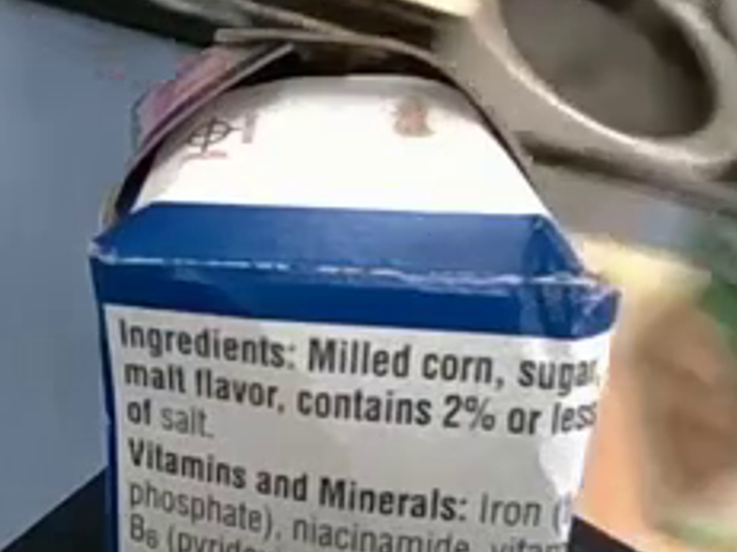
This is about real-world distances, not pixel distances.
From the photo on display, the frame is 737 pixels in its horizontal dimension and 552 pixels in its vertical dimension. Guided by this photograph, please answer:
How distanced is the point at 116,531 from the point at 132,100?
48.8 cm

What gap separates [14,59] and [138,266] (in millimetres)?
497

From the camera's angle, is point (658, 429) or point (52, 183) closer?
point (658, 429)

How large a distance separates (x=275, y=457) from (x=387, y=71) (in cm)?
4.0

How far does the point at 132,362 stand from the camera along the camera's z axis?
0.072m

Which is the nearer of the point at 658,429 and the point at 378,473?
the point at 378,473

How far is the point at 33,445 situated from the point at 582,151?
0.249 m

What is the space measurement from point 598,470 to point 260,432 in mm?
256

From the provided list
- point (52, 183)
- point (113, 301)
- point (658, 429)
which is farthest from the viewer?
point (52, 183)

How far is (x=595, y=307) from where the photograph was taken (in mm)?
71

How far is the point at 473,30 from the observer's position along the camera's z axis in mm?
458

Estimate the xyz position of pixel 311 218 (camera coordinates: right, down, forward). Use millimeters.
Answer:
(-4, -4, 75)

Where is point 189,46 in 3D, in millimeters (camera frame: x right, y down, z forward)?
(-102, -128, 584)

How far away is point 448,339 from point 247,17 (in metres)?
0.547

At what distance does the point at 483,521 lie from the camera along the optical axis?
2.84 inches

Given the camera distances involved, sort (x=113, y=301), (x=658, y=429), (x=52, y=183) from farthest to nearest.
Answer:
(x=52, y=183) → (x=658, y=429) → (x=113, y=301)

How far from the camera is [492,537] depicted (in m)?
0.072

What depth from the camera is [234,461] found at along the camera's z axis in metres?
0.073

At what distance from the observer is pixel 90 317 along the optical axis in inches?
17.65

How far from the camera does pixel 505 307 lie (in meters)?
0.069

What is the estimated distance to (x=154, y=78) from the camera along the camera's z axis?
0.555 m

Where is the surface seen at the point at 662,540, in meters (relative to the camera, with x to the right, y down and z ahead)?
(0.082, 0.076, 0.305)

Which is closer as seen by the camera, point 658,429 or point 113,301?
point 113,301
